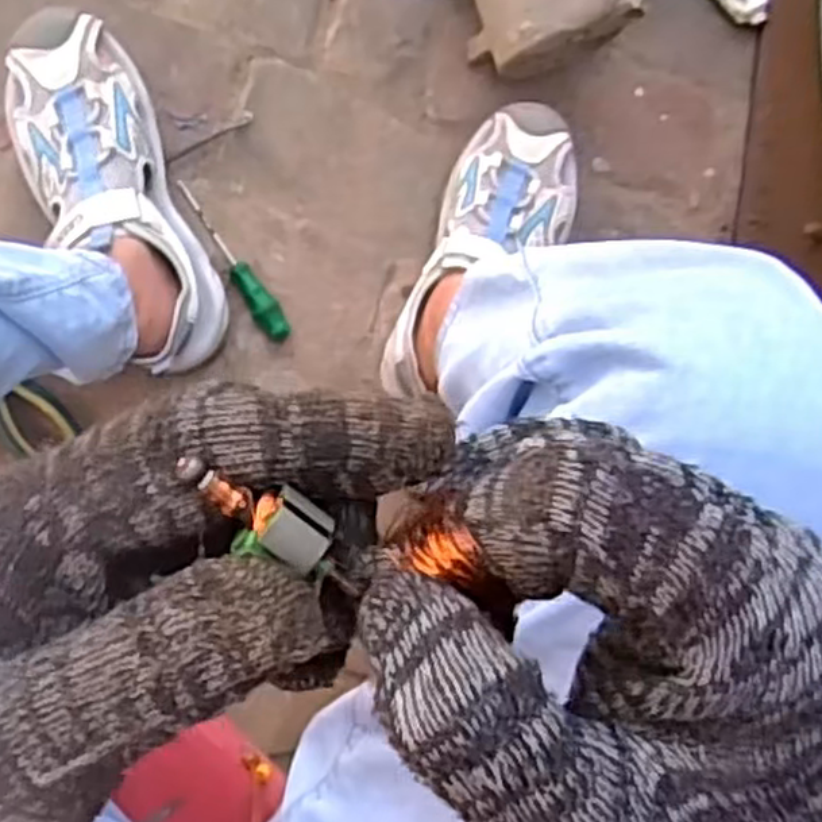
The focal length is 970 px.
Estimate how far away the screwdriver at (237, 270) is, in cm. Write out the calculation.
Edges: (184, 183), (279, 344)
Real size across the line of sight: about 15.3 cm
Size in the image = sqrt((279 - 184)^2 + (344 - 183)^2) = 187 px
Distance from the camera = focal length * real size / size in the image = 970 * 15.3 / 187 = 79.4 cm
